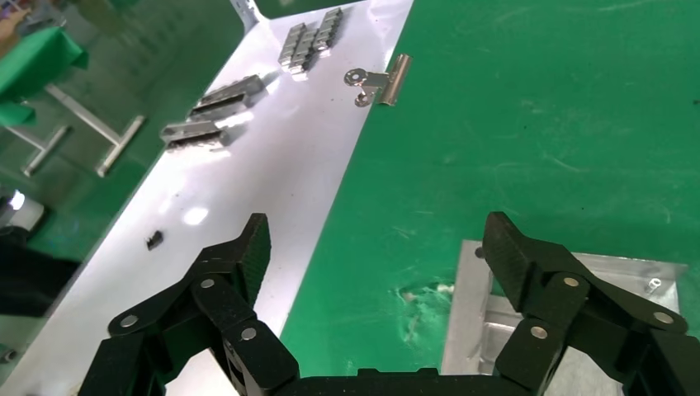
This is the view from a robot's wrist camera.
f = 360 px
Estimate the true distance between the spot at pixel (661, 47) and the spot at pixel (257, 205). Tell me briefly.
I get 0.451 meters.
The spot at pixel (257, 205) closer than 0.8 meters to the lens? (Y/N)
Y.
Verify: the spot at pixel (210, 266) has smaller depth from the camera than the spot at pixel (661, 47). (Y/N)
Y.
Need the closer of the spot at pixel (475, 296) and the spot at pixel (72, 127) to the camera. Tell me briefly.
I'd say the spot at pixel (475, 296).
